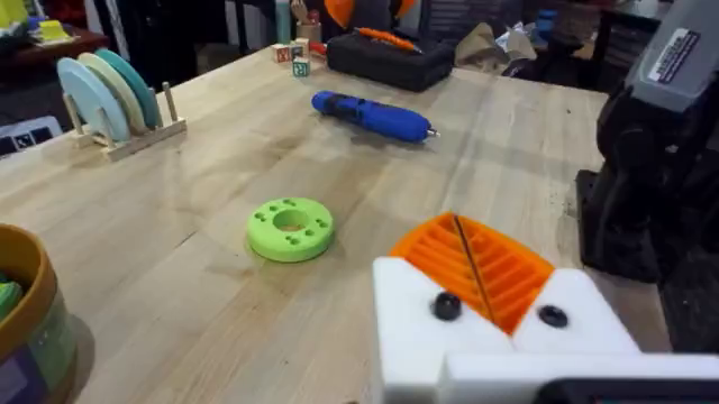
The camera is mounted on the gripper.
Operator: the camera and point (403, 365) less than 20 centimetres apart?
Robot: yes
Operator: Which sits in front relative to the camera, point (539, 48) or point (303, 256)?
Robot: point (303, 256)
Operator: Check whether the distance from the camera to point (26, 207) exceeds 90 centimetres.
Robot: no
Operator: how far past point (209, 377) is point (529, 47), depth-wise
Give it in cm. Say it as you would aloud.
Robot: one hundred twenty-four centimetres
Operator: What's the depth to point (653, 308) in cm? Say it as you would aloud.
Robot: thirty-eight centimetres
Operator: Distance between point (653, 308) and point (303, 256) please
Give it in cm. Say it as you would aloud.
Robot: thirty-three centimetres
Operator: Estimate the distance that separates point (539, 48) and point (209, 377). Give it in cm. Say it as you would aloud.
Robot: one hundred seventy-six centimetres
